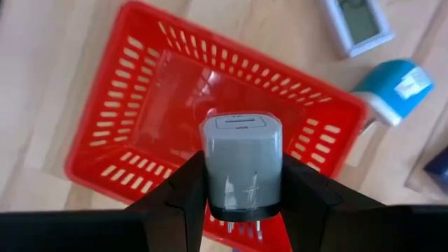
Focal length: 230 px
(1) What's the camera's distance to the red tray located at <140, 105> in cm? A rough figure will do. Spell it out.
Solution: Eighteen centimetres
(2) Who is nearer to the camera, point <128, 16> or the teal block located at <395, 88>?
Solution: Point <128, 16>
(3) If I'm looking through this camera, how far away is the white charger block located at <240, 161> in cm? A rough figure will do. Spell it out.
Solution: Eight centimetres
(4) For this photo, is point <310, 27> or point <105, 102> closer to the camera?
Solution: Point <105, 102>
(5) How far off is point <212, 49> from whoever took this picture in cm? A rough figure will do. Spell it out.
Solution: Fourteen centimetres
